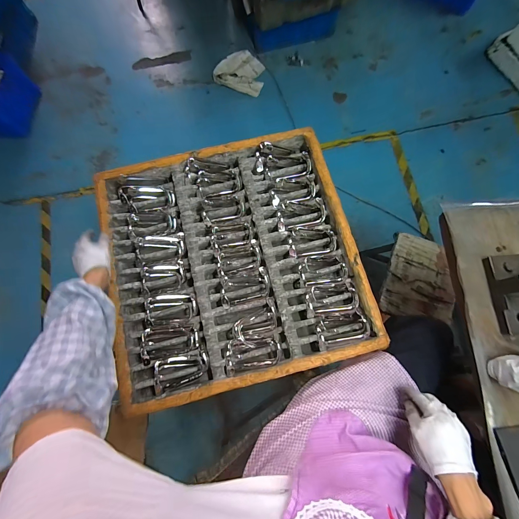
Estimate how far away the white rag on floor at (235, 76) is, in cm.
156.4
